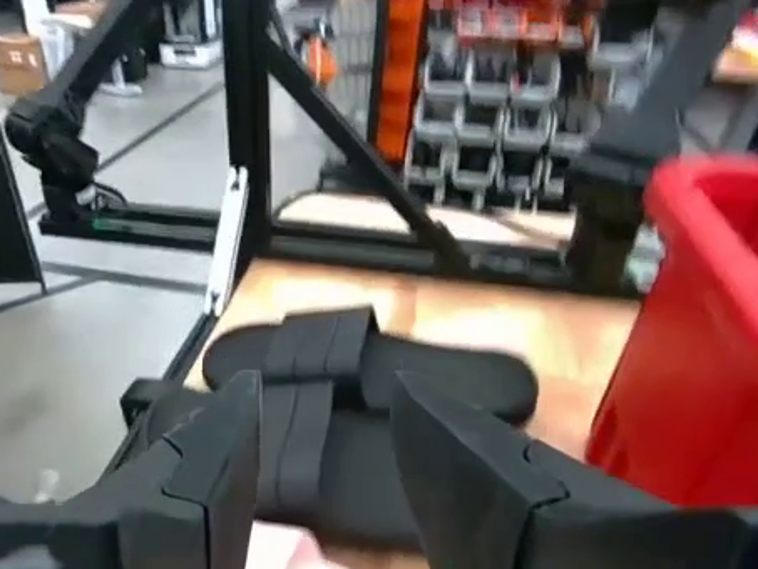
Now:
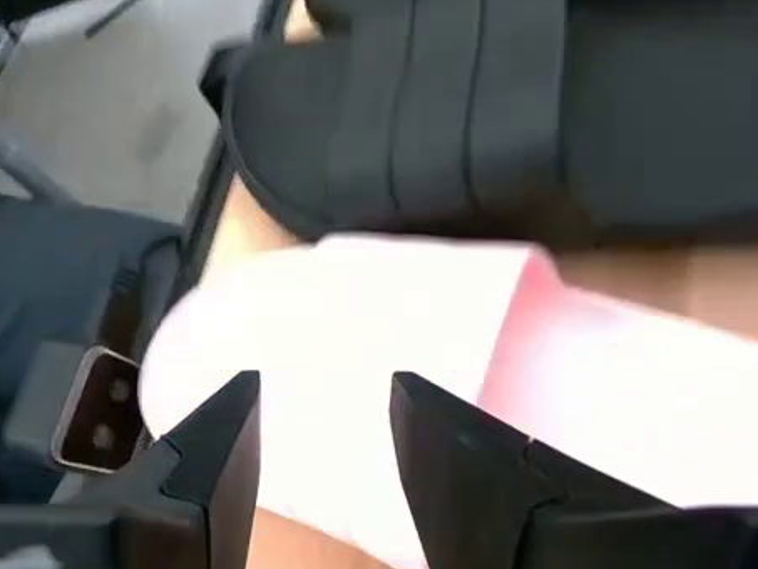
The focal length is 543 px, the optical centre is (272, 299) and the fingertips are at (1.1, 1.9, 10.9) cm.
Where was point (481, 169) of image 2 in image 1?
[284, 486]
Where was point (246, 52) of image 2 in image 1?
[160, 387]
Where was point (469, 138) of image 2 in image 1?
[280, 468]
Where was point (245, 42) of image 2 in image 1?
[156, 379]
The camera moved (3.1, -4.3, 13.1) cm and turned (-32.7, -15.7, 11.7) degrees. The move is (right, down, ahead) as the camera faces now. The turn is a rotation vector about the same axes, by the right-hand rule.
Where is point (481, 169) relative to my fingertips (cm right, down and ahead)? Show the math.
Match in image 1: (284, 486)
Lens distortion: small
Corrected for the turn = (284, 486) rotated by (32.7, 15.7, -11.7) degrees = (445, 145)
Parallax in x = 445 - 481 = -36 px
Pixels from centre = 445 - 272 = 173 px
Depth = (focal length * move right - pixels from centre * move ahead) / parallax = (543 * 3.1 - 173 * 13.1) / (-36) = (1683.3 - 2266.3) / (-36) = -583 / (-36) = 16.2 cm
Right of the camera = (x - centre x) * depth / focal length = (481 - 272) * 16.2 / 543 = 6.2 cm
Down from the camera = (y - centre y) * depth / focal length = (169 - 299) * 16.2 / 543 = -3.9 cm
From the fingertips = (right, down, depth) - fingertips = (6.2, -3.9, 16.2) - (1.1, 1.9, 10.9) = (5.1, -5.8, 5.3) cm
Between the fingers? no
